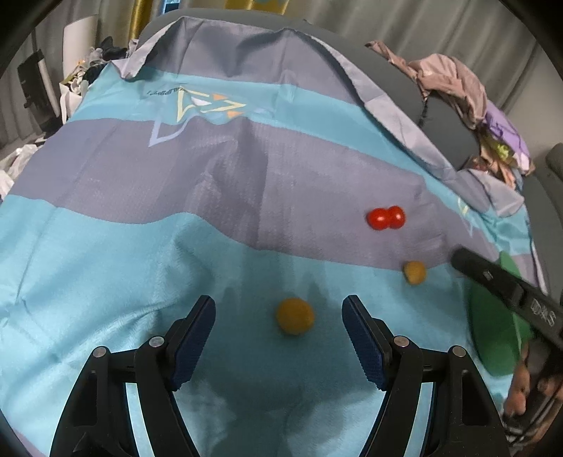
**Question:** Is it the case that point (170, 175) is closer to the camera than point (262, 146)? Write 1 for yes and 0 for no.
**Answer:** 1

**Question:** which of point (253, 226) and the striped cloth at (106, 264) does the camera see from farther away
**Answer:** point (253, 226)

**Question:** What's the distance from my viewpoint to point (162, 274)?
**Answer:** about 120 millimetres

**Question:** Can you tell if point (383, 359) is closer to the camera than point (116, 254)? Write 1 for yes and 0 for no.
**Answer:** 1

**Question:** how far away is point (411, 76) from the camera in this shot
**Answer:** about 376 millimetres

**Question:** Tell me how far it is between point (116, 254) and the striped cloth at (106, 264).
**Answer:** about 13 millimetres

